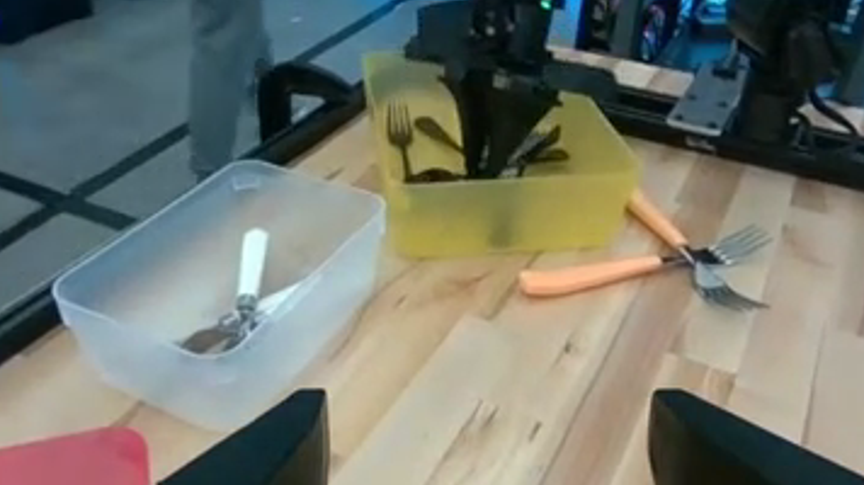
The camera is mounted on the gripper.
fingertip distance (the orange handle at [542, 282])	443 millimeters
